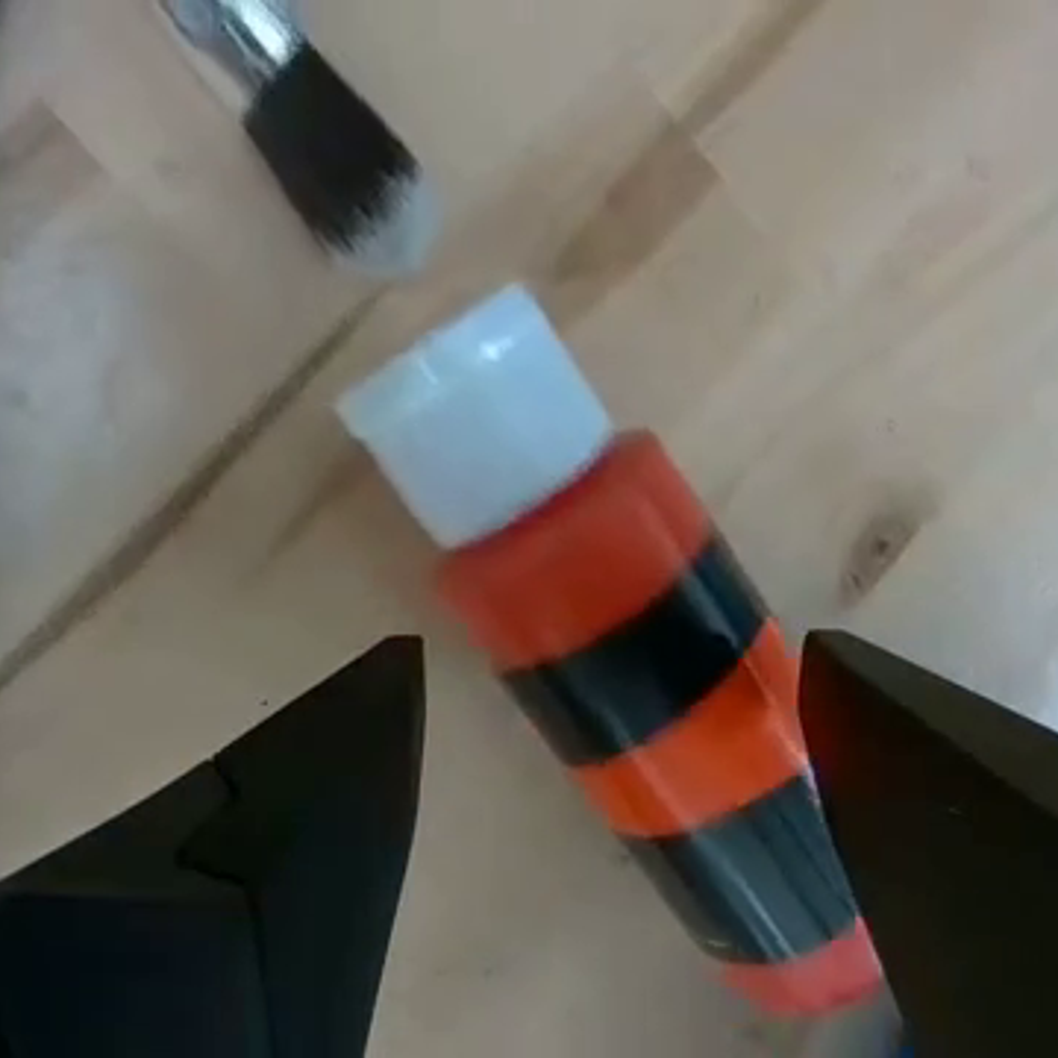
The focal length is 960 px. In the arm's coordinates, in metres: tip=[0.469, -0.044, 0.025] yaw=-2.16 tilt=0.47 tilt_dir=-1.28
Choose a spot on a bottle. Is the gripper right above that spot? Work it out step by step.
Bottle: at (598, 592)
Spot straight below the gripper: (639, 684)
Offset right in the image ≈ -0.005 m
Offset up in the image ≈ 0.011 m
Image right, in the arm's axes = (cos(yaw), sin(yaw)) = (cos(-2.16), sin(-2.16)) = (-0.556, -0.831)
Image up, in the arm's axes = (-sin(yaw), cos(yaw)) = (0.831, -0.556)
Move = offset right × image right + offset up × image up = -0.005 × (-0.556, -0.831) + 0.011 × (0.831, -0.556) = (0.012, -0.002) m
New position = tip + move = (0.469, -0.044) + (0.012, -0.002) = (0.481, -0.046) m
Length of the move = √(0.012² + (-0.002)²) = 0.012 m
Lined up (within 0.02 m)? 0.012 < 0.02, so yes
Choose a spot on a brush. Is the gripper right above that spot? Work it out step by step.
Brush: at (345, 166)
Spot straight below the gripper: (639, 684)
Offset right in the image ≈ -0.031 m
Offset up in the image ≈ 0.060 m
Image right, in the arm's axes = (cos(yaw), sin(yaw)) = (cos(-2.16), sin(-2.16)) = (-0.556, -0.831)
Image up, in the arm's axes = (-sin(yaw), cos(yaw)) = (0.831, -0.556)
Move = offset right × image right + offset up × image up = -0.031 × (-0.556, -0.831) + 0.060 × (0.831, -0.556) = (0.067, -0.008) m
New position = tip + move = (0.469, -0.044) + (0.067, -0.008) = (0.536, -0.052) m
Length of the move = √(0.067² + (-0.008)²) = 0.067 m
Lined up (within 0.02 m)? 0.067 ≥ 0.02, so no
